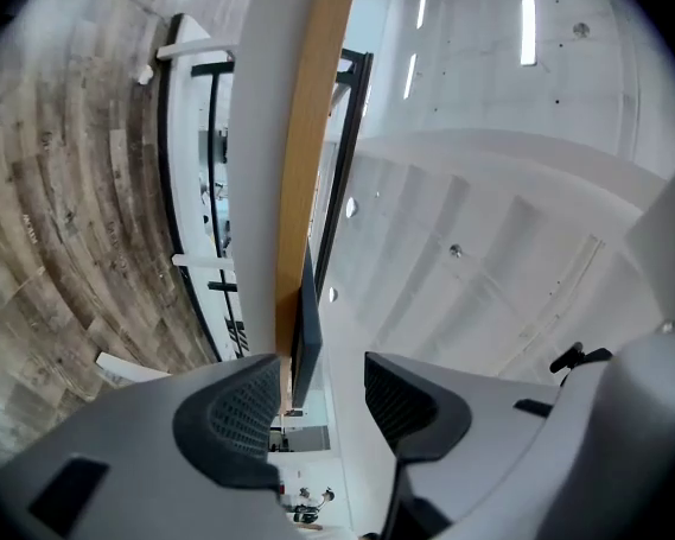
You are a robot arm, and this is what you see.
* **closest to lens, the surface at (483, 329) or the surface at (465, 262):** the surface at (483, 329)
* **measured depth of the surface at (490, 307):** 2.33 m
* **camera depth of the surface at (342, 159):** 0.84 m
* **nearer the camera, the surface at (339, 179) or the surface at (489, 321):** the surface at (339, 179)
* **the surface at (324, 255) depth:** 1.21 m
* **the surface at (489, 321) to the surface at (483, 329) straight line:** 0.17 m
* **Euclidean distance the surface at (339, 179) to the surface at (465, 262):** 3.02 m
